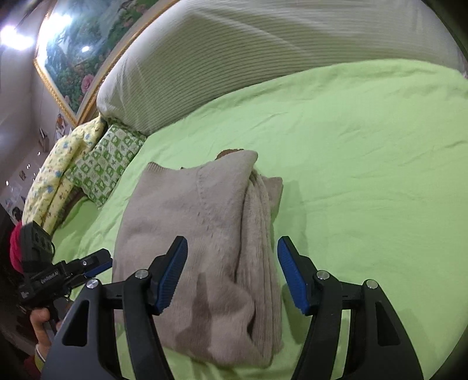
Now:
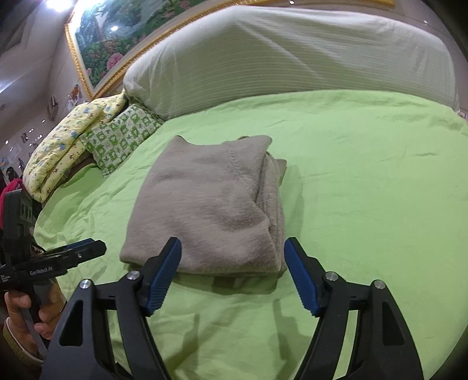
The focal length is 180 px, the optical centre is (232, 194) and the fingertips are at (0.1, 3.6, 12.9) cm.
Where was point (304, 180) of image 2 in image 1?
[308, 207]
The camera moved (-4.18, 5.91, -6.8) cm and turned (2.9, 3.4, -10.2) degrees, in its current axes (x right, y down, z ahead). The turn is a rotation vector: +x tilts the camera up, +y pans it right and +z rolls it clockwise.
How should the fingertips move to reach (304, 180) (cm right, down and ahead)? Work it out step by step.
In image 1: (308, 207)
Lens distortion: small
With the camera's turn undone = (308, 207) rotated by (-2.9, -3.4, 10.2) degrees = (292, 228)
Parallax in y = 228 − 180 = 48 px
Pixels from centre = 228 − 194 = 34 px
Depth = (focal length × move down − pixels from centre × move ahead) / parallax = (180 × 5.91 − 34 × (-6.8)) / 48 = (1063.8 − (-231.2)) / 48 = 1295 / 48 = 27.0 cm
Right of the camera ≈ 11.4 cm
Down from the camera ≈ -2.2 cm
Offset = (right, down, depth) − fingertips = (11.4, -2.2, 27.0) − (0.1, 3.6, 12.9) = (11.3, -5.8, 14.1) cm
Would closing now pinch that exact spot? no
